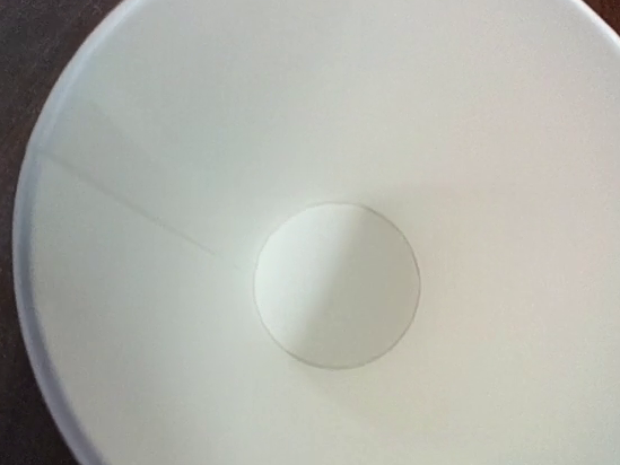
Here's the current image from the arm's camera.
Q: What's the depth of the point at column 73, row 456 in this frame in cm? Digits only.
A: 12.3
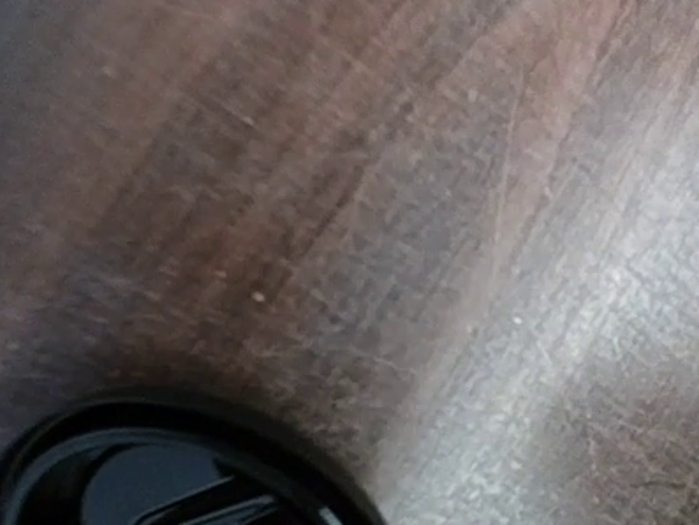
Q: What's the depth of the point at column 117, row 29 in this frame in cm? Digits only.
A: 10.9
